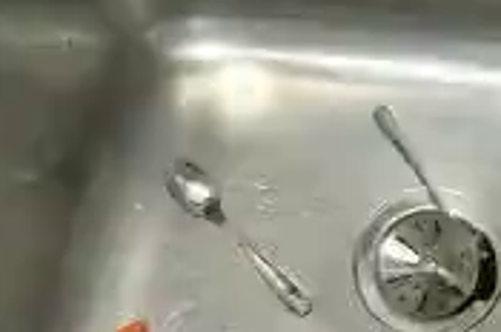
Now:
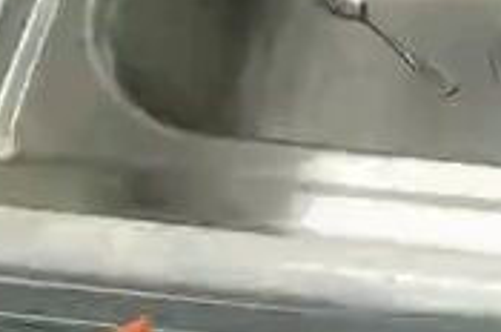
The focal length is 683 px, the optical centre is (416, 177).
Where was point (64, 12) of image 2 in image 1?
out of view
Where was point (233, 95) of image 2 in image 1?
out of view
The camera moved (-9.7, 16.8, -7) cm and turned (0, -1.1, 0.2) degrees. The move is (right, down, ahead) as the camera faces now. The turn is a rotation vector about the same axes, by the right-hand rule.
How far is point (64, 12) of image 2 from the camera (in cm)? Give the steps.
In image 1: out of view, so can't triangulate
Depth ≈ 35.2 cm
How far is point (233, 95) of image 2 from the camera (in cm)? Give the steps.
In image 1: out of view, so can't triangulate
Depth ≈ 51.8 cm
